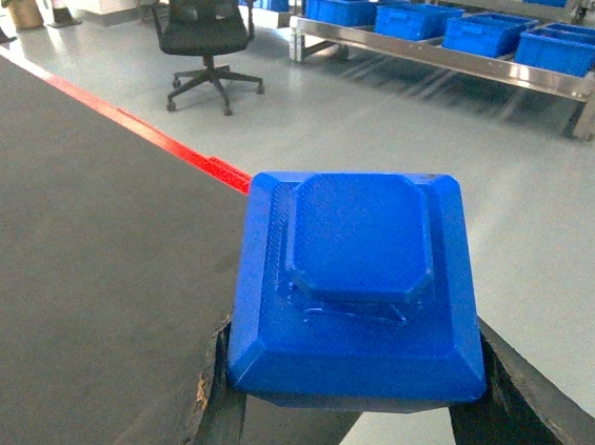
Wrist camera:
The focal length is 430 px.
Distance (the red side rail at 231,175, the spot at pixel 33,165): 0.308 m.
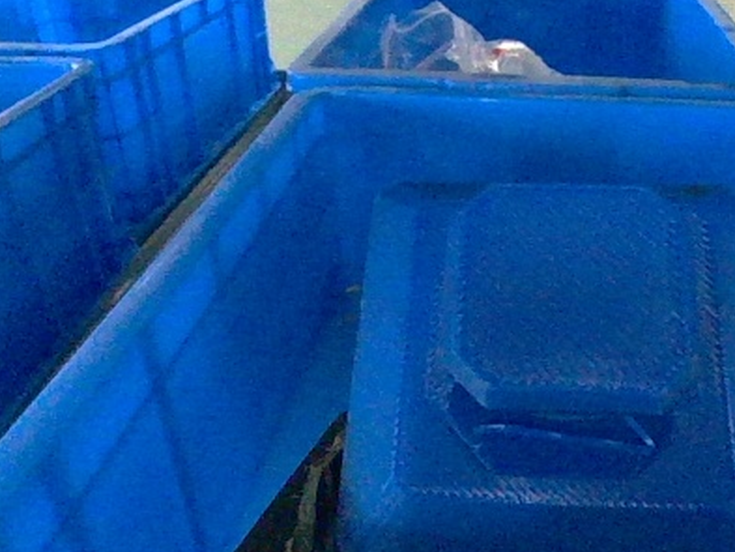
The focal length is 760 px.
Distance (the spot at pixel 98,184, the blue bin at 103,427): 0.382 m.
